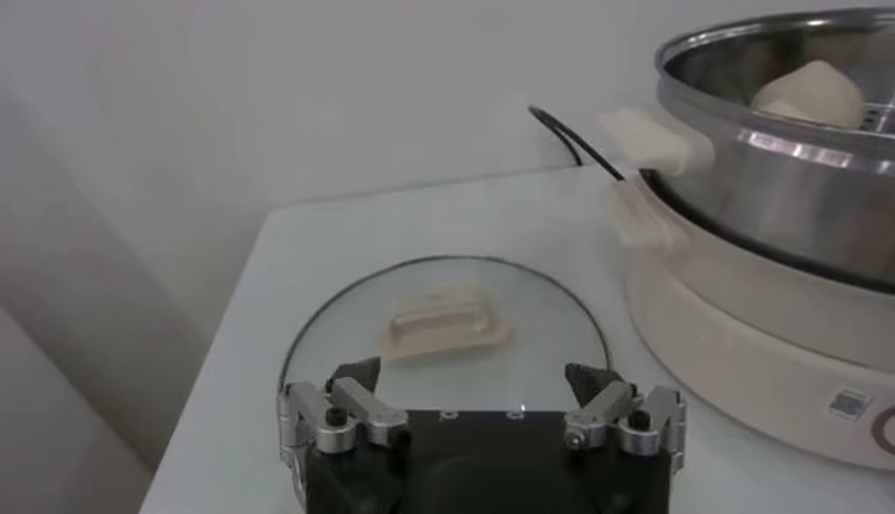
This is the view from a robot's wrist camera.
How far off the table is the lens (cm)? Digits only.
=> 30.8
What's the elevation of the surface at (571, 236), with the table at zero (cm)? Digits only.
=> 0.0
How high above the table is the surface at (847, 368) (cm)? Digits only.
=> 8.4
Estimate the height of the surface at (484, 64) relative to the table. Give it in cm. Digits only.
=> 14.8
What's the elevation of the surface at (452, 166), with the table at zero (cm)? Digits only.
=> 2.3
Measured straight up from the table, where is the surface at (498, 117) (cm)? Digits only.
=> 8.2
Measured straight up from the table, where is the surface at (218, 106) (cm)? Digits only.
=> 14.2
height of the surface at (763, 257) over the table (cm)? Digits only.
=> 14.1
